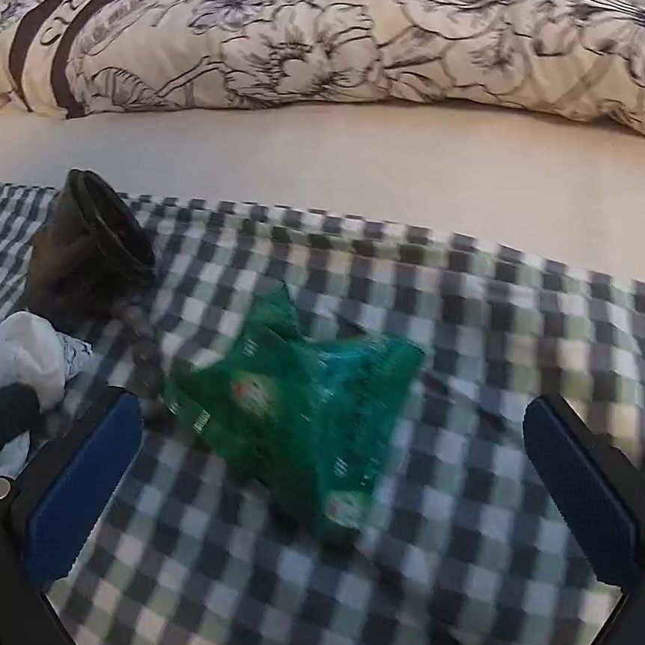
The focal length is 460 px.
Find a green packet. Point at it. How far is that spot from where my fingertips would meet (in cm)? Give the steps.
Where the fingertips would meet: pixel (338, 386), depth ≈ 12.9 cm
Green packet: pixel (299, 413), depth ≈ 12.2 cm
Forward = object depth - fingertip depth = 12.2 - 12.9 = -0.7 cm
Right of the fingertips ≈ -1.1 cm
Down from the fingertips ≈ 0.6 cm
Straight-line distance = √(forward² + right² + down²) = √((-0.7)² + (-1.1)² + 0.6²) = 1.4 cm
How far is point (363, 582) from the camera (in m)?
0.108
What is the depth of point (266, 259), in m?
0.199
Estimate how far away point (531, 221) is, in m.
0.198
